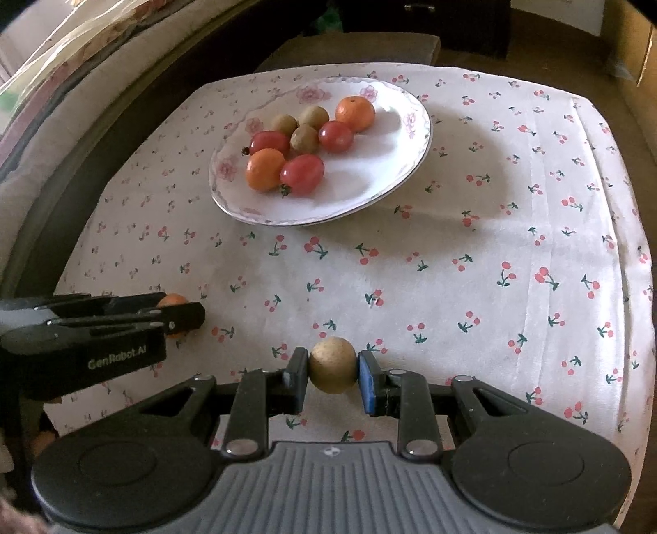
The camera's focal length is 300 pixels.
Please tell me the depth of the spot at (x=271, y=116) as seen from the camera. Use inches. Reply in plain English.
The camera is separated from the spot at (x=271, y=116) by 10.6 in.

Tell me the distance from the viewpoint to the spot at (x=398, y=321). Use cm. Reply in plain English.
Seen from the camera, the spot at (x=398, y=321) lies at a depth of 18.2 cm.

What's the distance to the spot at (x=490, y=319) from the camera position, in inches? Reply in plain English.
Relative to the camera, the spot at (x=490, y=319) sits at a depth of 6.6 in.

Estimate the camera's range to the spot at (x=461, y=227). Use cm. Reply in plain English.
The camera is separated from the spot at (x=461, y=227) by 19.4 cm.

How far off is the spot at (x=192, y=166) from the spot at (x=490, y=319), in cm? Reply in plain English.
Taking depth into account, the spot at (x=490, y=319) and the spot at (x=192, y=166) are 32.0 cm apart.

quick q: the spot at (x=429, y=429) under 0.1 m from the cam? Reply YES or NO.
YES.

